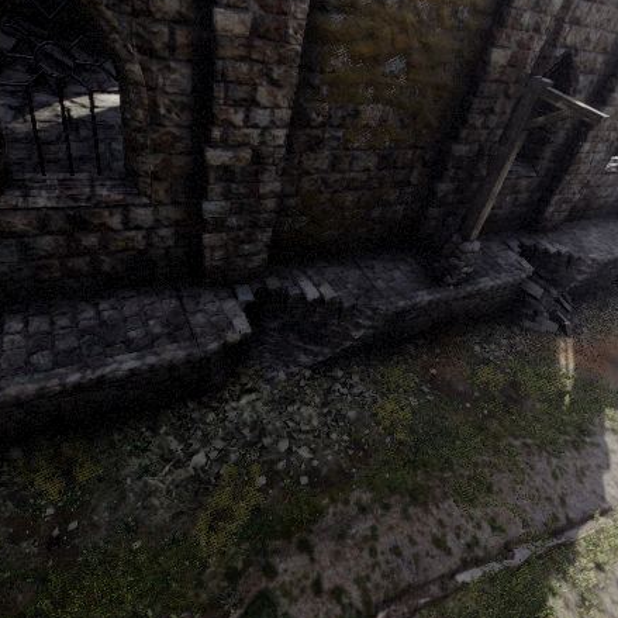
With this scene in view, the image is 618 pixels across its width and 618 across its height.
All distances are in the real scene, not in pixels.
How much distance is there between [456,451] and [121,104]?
8182 mm

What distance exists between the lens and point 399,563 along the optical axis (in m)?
7.15

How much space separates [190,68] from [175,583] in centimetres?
694

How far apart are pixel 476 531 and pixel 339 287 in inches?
198

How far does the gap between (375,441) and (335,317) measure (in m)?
2.56

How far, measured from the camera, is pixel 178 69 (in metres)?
6.20

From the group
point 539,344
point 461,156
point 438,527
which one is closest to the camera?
point 438,527

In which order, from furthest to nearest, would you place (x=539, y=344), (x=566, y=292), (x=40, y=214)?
(x=566, y=292)
(x=539, y=344)
(x=40, y=214)

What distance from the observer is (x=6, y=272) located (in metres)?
7.45

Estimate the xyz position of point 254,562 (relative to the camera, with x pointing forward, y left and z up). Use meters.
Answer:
(6.80, 0.71, -3.43)

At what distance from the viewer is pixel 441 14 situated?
7.15m

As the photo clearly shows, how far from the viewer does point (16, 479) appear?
23.1ft

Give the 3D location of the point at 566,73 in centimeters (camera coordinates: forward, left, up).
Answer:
(964, -616, 561)

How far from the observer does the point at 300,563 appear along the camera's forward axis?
689 cm

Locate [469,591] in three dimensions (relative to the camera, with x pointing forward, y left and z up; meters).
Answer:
(6.89, -2.36, -4.05)

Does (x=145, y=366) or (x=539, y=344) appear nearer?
(x=145, y=366)

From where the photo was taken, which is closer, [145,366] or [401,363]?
[145,366]

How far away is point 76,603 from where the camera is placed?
19.3 feet

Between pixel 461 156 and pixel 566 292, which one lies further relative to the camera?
pixel 566 292

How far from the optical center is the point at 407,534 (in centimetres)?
747

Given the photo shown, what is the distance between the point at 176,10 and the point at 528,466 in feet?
31.8

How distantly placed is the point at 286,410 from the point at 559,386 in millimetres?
6617

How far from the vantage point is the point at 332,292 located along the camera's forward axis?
9.41 meters
